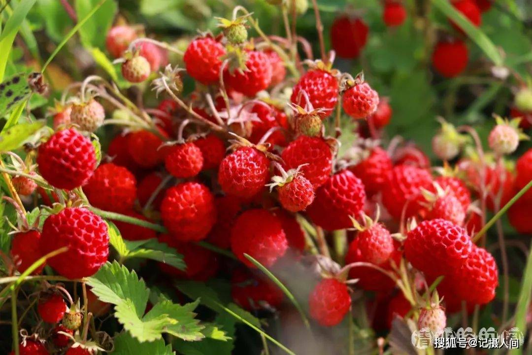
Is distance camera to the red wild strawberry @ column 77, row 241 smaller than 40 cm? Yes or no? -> Yes
